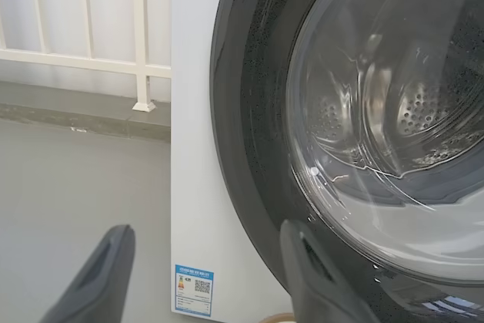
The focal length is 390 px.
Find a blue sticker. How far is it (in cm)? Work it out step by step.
Pixel: (193, 280)
Opposite edges: (175, 289), (212, 292)
Span in the image = √((212 − 175)² + (292 − 289)²) = 37 px
True span ≈ 6.1 cm
Distance from the camera = focal length × true span / span in the image = 390 × 6.1 / 37 = 64.3 cm
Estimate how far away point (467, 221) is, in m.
0.483
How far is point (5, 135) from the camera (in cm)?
128.4
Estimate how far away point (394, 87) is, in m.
0.448
